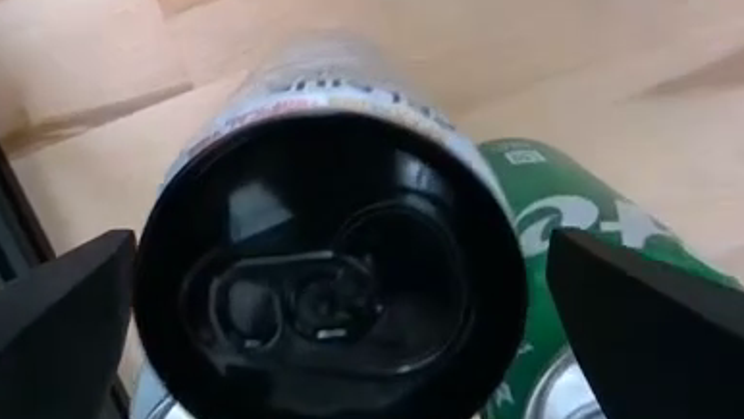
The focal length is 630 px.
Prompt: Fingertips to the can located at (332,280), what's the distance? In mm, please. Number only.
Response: 15

